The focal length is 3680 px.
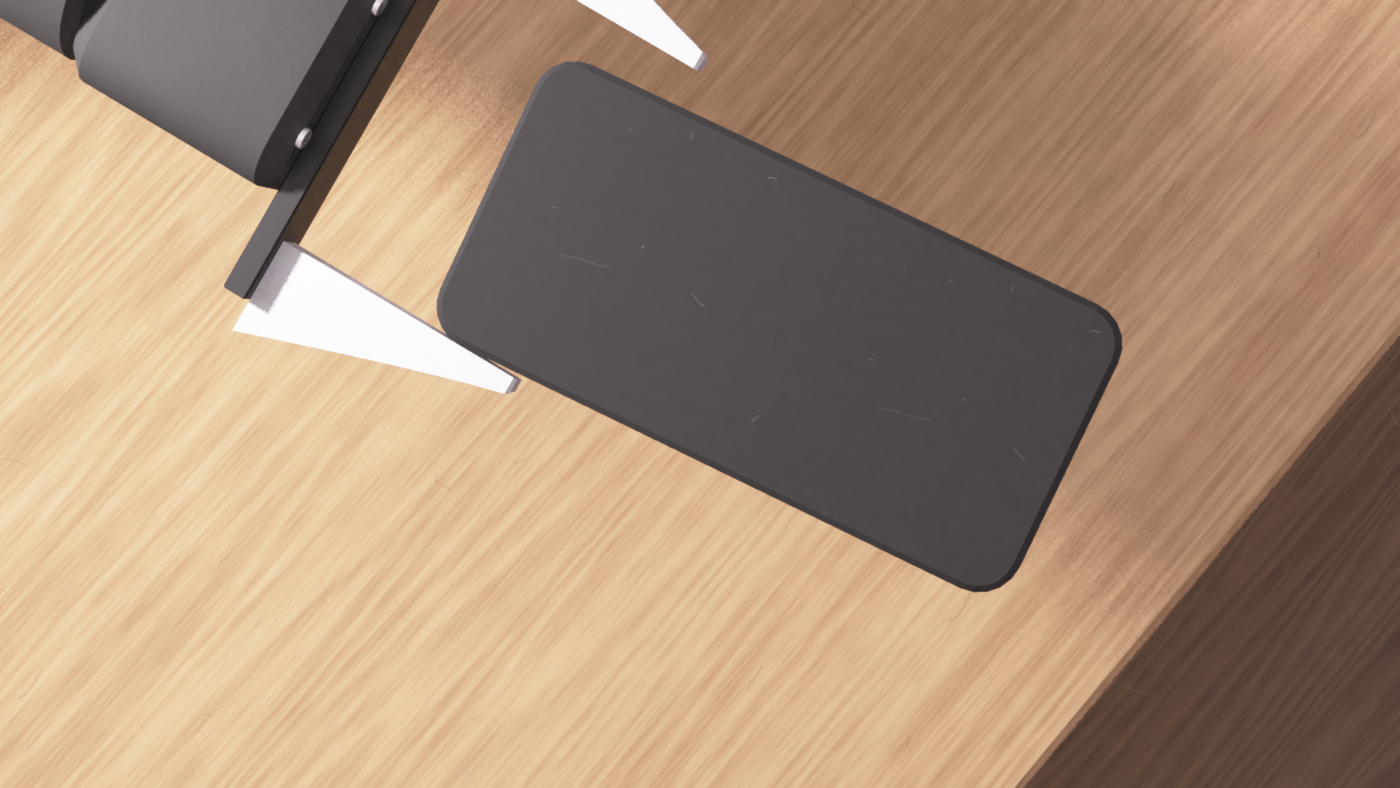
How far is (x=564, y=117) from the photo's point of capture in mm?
820

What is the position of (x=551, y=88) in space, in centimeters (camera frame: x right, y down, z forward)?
(-3.3, -6.8, 82.1)

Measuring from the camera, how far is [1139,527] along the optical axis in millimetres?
1133

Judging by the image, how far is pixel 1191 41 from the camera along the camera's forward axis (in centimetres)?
116.9

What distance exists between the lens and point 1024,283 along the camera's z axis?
2.647ft

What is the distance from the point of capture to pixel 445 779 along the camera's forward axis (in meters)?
1.12

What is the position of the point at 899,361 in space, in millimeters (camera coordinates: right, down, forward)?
(44, -7, 811)

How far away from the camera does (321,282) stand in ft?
2.71

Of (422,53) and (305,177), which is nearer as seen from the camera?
(305,177)

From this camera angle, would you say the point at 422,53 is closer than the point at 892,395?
No

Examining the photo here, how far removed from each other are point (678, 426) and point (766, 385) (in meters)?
0.02

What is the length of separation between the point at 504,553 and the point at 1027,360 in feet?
1.17

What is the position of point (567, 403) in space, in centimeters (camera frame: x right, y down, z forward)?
(-4.1, 0.3, 114.4)

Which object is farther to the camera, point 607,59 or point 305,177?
point 607,59

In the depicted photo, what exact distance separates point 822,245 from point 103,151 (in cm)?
41.4

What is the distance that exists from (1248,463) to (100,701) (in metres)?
0.36

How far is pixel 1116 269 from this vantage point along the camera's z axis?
1152 millimetres

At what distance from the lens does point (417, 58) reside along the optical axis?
1.17m

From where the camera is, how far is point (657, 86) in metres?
1.17

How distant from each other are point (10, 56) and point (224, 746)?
233mm

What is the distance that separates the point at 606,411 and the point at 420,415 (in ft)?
1.08
